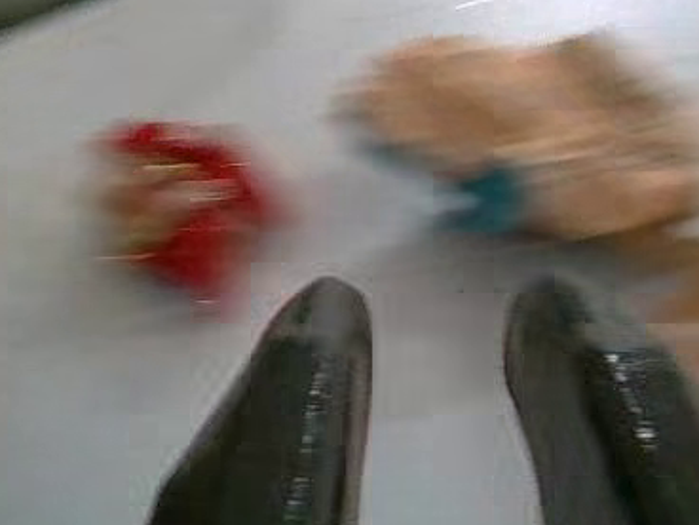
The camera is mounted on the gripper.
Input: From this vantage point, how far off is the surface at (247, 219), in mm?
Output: 245 mm
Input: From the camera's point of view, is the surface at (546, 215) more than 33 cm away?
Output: no
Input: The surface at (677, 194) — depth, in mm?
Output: 197 mm
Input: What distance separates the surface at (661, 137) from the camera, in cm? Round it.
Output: 23 cm
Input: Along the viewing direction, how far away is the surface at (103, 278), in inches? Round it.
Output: 10 in
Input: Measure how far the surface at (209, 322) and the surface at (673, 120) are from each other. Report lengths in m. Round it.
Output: 0.16 m
